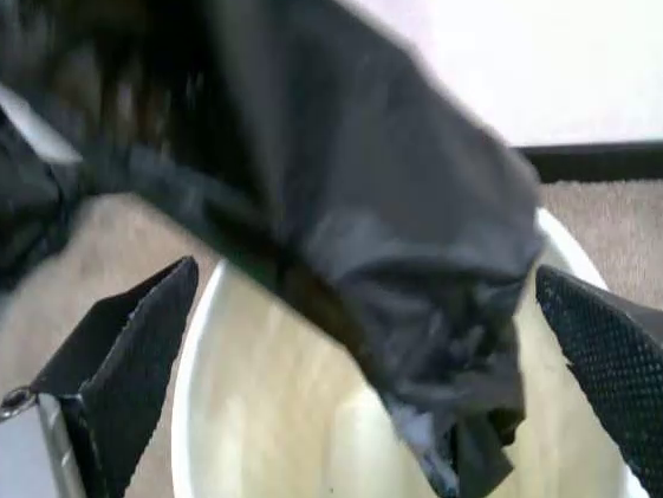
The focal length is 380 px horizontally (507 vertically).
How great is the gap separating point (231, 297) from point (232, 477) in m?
0.090

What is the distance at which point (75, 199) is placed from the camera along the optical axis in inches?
29.78

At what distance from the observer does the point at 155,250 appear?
683 millimetres

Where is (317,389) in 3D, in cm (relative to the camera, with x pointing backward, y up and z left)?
(-37.9, -10.5, 1.4)

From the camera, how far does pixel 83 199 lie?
769 millimetres

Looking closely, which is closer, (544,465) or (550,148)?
(544,465)

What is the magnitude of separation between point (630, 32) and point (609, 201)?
0.181 m

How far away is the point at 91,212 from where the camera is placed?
76.2 cm

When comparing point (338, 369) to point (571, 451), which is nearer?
point (571, 451)

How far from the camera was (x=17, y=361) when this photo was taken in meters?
0.616

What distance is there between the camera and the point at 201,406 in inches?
9.23

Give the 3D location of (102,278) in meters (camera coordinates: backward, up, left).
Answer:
(-0.675, -0.040, 0.413)

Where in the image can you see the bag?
(358, 213)

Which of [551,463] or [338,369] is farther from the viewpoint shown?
[338,369]

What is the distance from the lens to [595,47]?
0.467 m

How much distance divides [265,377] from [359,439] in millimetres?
145

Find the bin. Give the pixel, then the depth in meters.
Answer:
(288,438), 0.336 meters

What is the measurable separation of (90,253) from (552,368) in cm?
75.4

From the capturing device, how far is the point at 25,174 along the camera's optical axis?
0.719 meters
